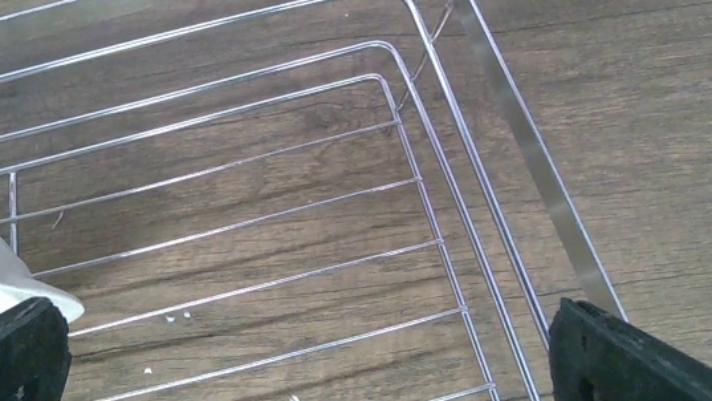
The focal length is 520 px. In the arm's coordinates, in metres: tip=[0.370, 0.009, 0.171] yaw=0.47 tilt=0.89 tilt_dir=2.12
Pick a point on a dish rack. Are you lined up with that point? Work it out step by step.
Dish rack: at (224, 148)
Spot straight below the gripper: (336, 368)
Error right in the image ~ -0.058 m
Error up in the image ~ 0.110 m
Image right, in the arm's axes = (cos(yaw), sin(yaw)) = (cos(0.47), sin(0.47)) = (0.892, 0.453)
Image up, in the arm's axes = (-sin(yaw), cos(yaw)) = (-0.453, 0.892)
Move = error right * image right + error up * image up = -0.058 * (0.892, 0.453) + 0.110 * (-0.453, 0.892) = (-0.102, 0.072) m
New position = tip + move = (0.370, 0.009) + (-0.102, 0.072) = (0.268, 0.081) m
Length of the move = sqrt((-0.102)**2 + 0.072**2) = 0.125 m
Lined up (within 0.02 m)? 0.125 >= 0.02, so no
